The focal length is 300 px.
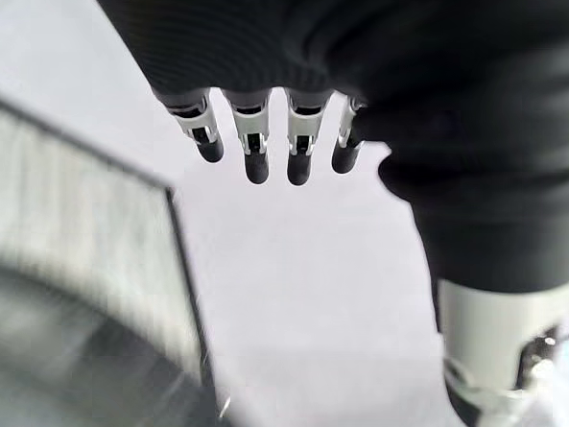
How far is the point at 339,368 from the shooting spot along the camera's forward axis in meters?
0.700

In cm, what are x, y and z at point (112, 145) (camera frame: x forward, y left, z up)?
(104.3, 58.6, 23.0)

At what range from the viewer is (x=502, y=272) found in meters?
0.064

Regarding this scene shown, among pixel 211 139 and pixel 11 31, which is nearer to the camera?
pixel 211 139

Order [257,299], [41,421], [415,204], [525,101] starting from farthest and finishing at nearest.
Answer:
[257,299], [41,421], [415,204], [525,101]

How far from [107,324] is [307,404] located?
25.82 inches

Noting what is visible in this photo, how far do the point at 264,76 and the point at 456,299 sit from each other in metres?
0.074

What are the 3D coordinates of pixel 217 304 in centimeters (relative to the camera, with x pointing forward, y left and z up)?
(90.0, 20.6, -28.1)

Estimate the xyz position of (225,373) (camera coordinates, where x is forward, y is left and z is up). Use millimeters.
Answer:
(798, 162, -444)

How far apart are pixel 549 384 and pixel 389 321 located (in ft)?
1.015

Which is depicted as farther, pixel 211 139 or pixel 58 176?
pixel 58 176

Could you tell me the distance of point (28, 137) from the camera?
0.874 m

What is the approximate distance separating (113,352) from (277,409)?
67.6cm

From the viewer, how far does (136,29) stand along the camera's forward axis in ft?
0.214

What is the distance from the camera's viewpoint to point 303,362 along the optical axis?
0.737 metres

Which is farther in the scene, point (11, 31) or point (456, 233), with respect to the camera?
point (11, 31)

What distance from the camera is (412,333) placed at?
26.71 inches

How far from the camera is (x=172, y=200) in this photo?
1.155 meters

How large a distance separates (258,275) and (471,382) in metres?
0.830

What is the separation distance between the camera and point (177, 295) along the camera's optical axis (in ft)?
3.145

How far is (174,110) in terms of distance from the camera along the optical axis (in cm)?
11.8

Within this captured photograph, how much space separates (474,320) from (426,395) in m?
0.700

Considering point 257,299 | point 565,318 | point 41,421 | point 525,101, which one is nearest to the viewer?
point 525,101
